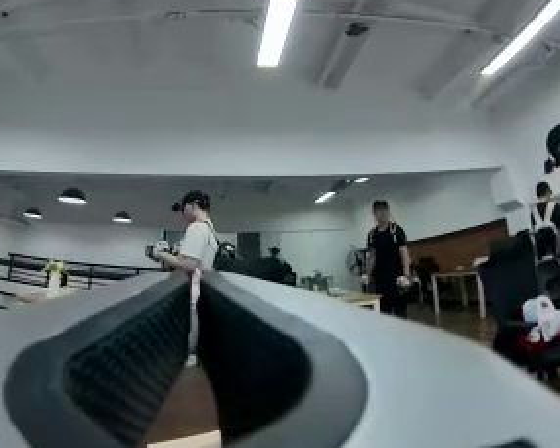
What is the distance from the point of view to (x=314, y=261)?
20.426 feet

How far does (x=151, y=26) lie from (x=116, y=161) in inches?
65.95

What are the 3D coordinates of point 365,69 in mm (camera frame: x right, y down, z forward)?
(1232, -1960, 3648)

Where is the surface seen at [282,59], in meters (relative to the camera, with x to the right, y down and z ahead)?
(0.122, -2.033, 3.386)

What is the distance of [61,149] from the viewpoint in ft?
9.46

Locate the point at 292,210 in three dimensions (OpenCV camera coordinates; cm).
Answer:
(25.9, -26.7, 614.7)

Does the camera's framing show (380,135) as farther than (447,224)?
No

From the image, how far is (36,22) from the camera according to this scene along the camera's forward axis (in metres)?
2.05

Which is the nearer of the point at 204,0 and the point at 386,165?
the point at 204,0

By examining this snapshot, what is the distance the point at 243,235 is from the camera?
5868mm

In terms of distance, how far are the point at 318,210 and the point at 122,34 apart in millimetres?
4853

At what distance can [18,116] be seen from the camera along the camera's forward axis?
2.77 meters

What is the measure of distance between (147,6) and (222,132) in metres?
1.71

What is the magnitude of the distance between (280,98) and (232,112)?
2.227ft

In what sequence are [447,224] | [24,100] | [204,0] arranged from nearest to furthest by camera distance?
[204,0] < [24,100] < [447,224]

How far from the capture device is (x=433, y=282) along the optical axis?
17.988 feet

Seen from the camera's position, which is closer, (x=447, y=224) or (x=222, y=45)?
(x=222, y=45)

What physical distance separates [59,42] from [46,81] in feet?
2.46

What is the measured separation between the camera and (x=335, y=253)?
20.828ft

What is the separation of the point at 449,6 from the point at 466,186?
10.186 feet

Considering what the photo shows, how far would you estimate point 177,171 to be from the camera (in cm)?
319.0

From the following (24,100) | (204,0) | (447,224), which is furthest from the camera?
(447,224)

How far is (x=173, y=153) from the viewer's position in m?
3.20
